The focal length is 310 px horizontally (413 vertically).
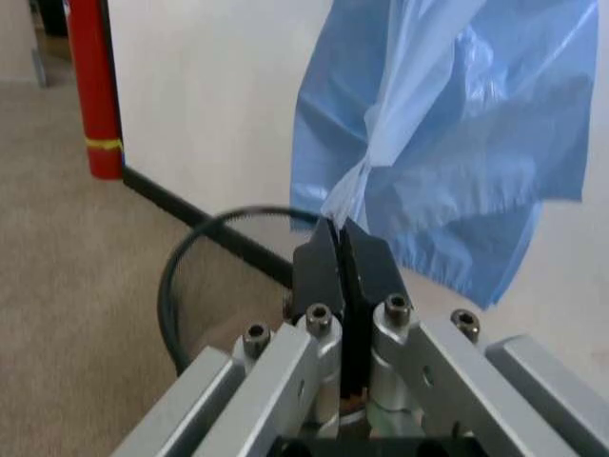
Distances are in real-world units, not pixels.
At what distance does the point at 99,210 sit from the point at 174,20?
0.436 meters

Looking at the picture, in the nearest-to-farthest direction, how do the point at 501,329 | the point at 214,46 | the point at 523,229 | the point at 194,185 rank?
the point at 523,229
the point at 501,329
the point at 214,46
the point at 194,185

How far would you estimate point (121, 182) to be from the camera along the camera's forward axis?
3.119 ft

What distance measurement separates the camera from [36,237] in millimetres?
708

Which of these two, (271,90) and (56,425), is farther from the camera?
(271,90)

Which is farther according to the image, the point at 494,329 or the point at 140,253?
the point at 140,253

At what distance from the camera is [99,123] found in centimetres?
89.4

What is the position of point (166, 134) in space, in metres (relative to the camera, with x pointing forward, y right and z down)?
(0.782, -0.346, -0.185)

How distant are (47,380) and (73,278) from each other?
20.6 centimetres

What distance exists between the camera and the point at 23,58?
1487 mm

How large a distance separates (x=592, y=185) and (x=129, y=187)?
1053mm

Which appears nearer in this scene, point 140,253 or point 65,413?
point 65,413

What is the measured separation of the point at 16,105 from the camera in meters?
1.268

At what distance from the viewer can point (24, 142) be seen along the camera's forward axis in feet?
3.420

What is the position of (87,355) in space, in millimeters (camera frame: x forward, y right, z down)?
(516, -366, 157)

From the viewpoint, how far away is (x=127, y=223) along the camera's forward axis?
31.63 inches

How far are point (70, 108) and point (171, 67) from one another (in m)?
0.971

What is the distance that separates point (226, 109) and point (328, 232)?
60.6 cm

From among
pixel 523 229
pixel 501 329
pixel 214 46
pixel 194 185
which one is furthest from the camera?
pixel 194 185

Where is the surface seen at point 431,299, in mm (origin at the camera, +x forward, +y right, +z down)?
(531, 222, 87)

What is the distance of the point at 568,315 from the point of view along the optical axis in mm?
455

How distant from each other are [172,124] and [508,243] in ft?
2.381

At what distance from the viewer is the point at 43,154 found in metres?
0.997
